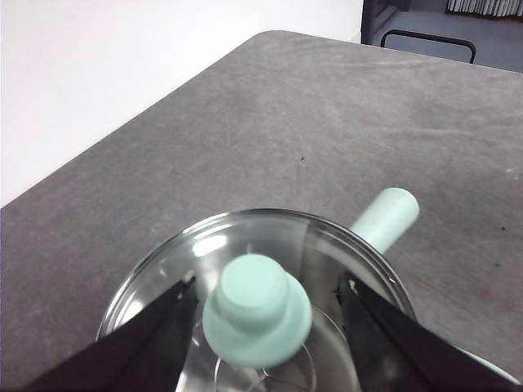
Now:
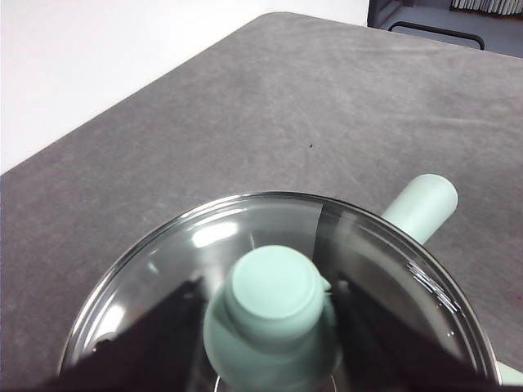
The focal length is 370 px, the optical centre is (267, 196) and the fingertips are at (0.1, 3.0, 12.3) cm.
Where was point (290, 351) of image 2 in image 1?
[265, 331]
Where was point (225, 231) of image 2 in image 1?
[220, 242]
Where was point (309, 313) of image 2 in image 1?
[277, 303]
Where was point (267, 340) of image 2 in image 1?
[247, 323]
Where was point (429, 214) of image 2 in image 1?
[393, 223]
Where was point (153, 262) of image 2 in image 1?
[163, 268]
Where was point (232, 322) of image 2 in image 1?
[222, 311]
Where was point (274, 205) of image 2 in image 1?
[260, 219]
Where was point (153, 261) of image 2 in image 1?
[162, 268]
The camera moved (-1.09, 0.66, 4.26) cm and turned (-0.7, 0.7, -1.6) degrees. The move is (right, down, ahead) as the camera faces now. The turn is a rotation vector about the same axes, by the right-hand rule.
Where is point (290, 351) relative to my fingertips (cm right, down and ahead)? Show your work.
In image 1: (265, 331)
Lens distortion: small
With the camera's turn undone = (265, 331) rotated by (0.7, -0.7, 1.6) degrees = (257, 326)
Parallax in x = 257 - 290 = -33 px
Pixels from centre = 257 - 267 = -10 px
Depth = (focal length * move right - pixels from centre * move ahead) / parallax = (370 * (-1.09) - (-10) * 4.26) / (-33) = (-403.3 - (-42.6)) / (-33) = -360.7 / (-33) = 10.9 cm
Right of the camera = (x - centre x) * depth / focal length = (290 - 267) * 10.9 / 370 = 0.7 cm
Down from the camera = (y - centre y) * depth / focal length = (351 - 196) * 10.9 / 370 = 4.6 cm
Offset = (right, down, depth) - fingertips = (0.7, 4.6, 10.9) - (0.1, 3.0, 12.3) = (0.6, 1.6, -1.4) cm
Between the fingers? yes
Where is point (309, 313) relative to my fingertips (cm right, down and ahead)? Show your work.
In image 1: (277, 303)
Lens distortion: small
With the camera's turn undone = (277, 303) rotated by (0.7, -0.7, 1.6) degrees = (270, 298)
Parallax in x = 270 - 309 = -39 px
Pixels from centre = 270 - 267 = 3 px
Depth = (focal length * move right - pixels from centre * move ahead) / parallax = (370 * (-1.09) - 3 * 4.26) / (-39) = (-403.3 - 12.78) / (-39) = -416.08 / (-39) = 10.7 cm
Right of the camera = (x - centre x) * depth / focal length = (309 - 267) * 10.7 / 370 = 1.2 cm
Down from the camera = (y - centre y) * depth / focal length = (313 - 196) * 10.7 / 370 = 3.4 cm
Offset = (right, down, depth) - fingertips = (1.2, 3.4, 10.7) - (0.1, 3.0, 12.3) = (1.1, 0.4, -1.6) cm
Between the fingers? yes
